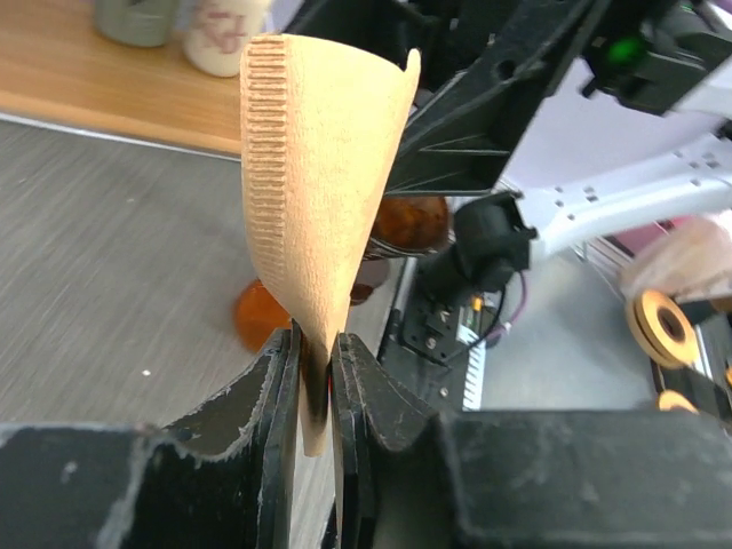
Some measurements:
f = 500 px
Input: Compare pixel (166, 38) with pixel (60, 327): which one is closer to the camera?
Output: pixel (60, 327)
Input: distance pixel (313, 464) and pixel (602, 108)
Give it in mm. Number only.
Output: 637
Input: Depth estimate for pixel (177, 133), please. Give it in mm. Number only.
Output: 516
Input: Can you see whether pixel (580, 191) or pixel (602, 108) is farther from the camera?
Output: pixel (602, 108)
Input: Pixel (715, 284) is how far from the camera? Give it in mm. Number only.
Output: 772
